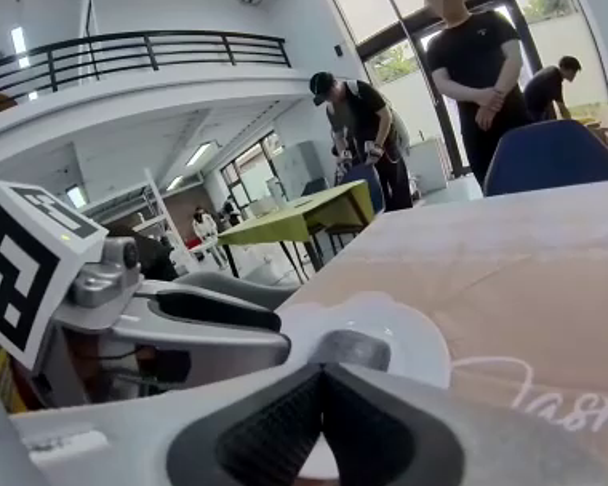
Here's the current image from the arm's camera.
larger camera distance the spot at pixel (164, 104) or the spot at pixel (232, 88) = The spot at pixel (232, 88)
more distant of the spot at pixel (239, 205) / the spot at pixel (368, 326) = The spot at pixel (239, 205)
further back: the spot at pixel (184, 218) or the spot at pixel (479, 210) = The spot at pixel (184, 218)
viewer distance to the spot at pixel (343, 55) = 3.40 meters
